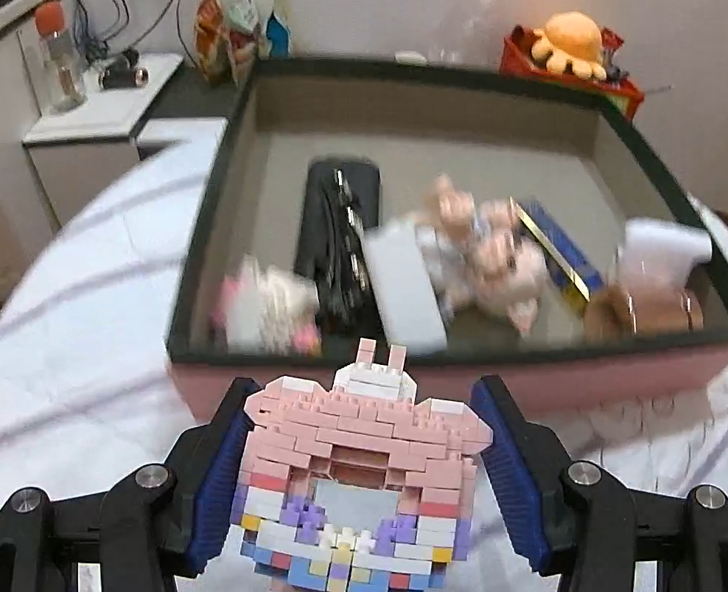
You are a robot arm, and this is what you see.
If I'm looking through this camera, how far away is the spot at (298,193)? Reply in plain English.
The distance between the lens and the spot at (298,193) is 275 mm.
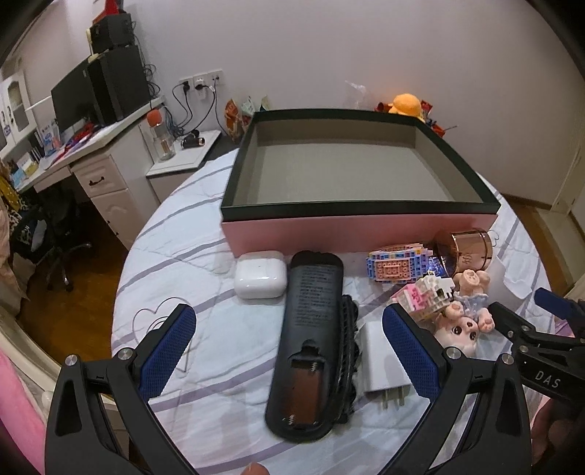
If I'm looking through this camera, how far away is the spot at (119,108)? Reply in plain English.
The distance between the lens and the spot at (119,108) is 661 mm.
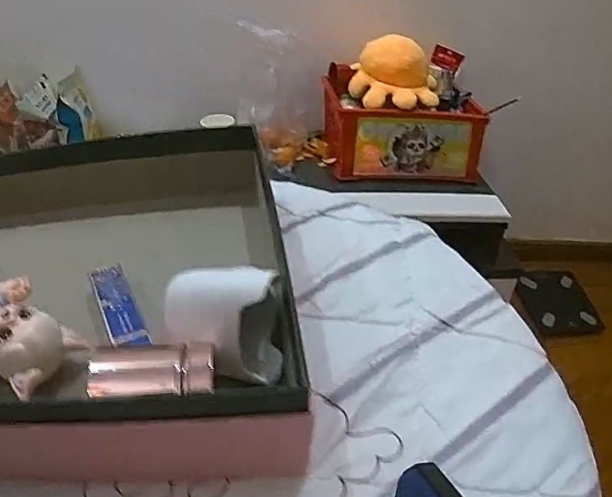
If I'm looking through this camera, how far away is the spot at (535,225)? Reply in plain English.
The distance between the lens and the spot at (535,225) is 1489 mm.
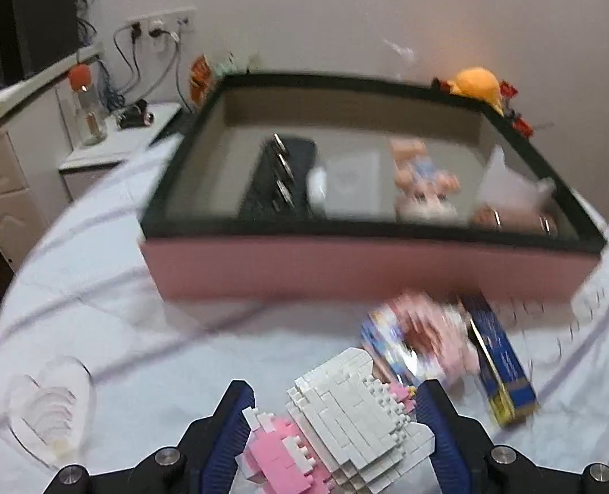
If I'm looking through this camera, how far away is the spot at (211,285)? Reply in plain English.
The distance between the lens and the spot at (211,285) is 184 mm.
